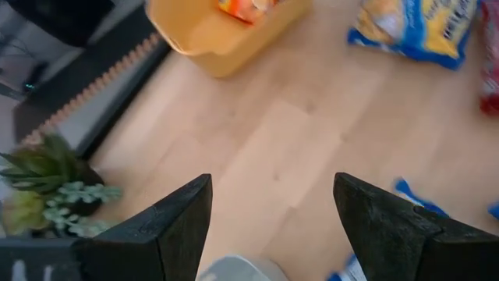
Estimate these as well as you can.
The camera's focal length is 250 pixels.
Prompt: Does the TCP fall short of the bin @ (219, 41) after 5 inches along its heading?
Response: yep

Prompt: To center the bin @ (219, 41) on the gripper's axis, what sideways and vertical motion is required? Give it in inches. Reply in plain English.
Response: Shift it 2.3 inches to the left and 2.7 inches up.

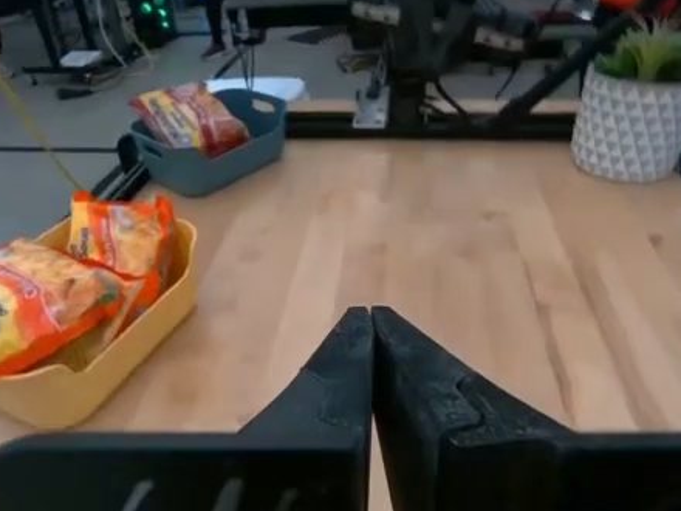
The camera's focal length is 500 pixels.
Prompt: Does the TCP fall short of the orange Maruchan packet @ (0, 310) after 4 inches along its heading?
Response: yep

